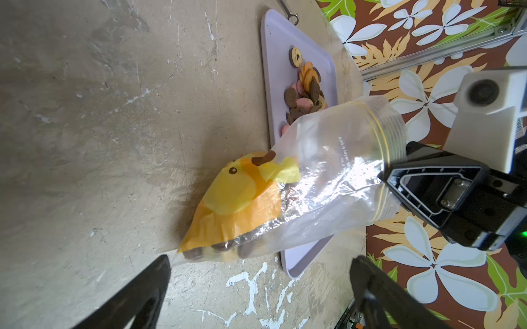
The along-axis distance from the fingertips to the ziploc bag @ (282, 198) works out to 7 cm.
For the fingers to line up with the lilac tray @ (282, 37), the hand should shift 3 cm to the right.
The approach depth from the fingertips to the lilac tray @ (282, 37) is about 29 cm.
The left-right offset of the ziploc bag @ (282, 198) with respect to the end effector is 2 cm to the right.
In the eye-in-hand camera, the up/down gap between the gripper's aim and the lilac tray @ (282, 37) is 12 cm up.
